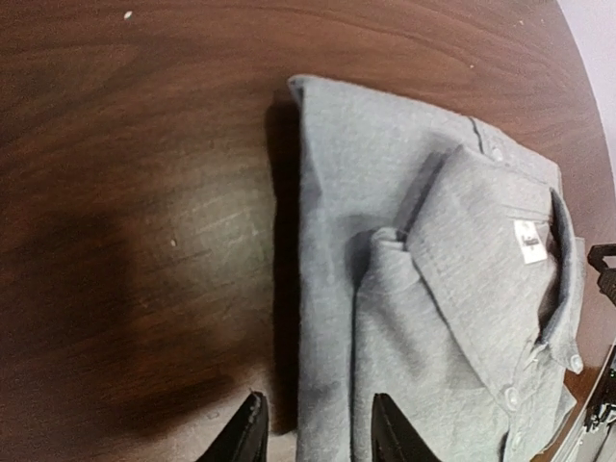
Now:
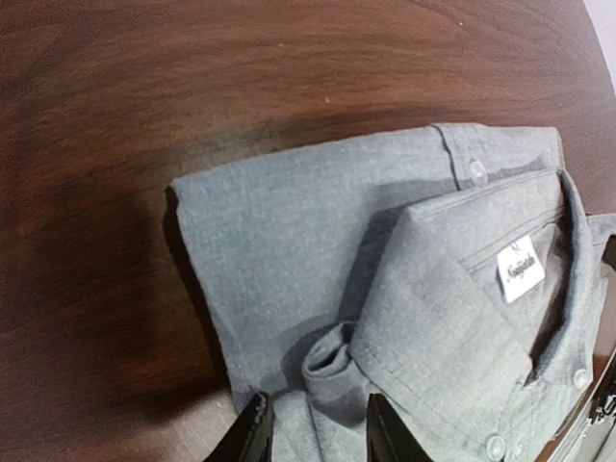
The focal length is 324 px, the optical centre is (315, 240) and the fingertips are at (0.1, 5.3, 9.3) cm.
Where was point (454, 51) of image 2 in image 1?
[468, 93]
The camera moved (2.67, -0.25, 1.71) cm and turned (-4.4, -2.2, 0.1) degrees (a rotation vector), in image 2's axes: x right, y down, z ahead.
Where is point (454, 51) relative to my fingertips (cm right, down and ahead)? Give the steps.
In image 1: (468, 93)
Lens distortion: large, but it mostly cancels out here
Corrected for the turn = (468, 93) rotated by (4.4, 2.2, -0.1) degrees = (490, 58)
Parallax in x = 490 - 454 = 36 px
Pixels from centre = 490 - 315 = 175 px
Depth = (focal length * move right - pixels from centre * move ahead) / parallax = (324 * 2.67 - 175 * 1.71) / 36 = (865.08 - 299.25) / 36 = 565.83 / 36 = 15.7 cm
Right of the camera ~ 8.2 cm
Down from the camera ~ -11.2 cm
From the fingertips = (right, down, depth) - fingertips = (8.2, -11.2, 15.7) - (0.1, 5.3, 9.3) = (8.1, -16.5, 6.4) cm
Would the fingertips close on that exact spot? no
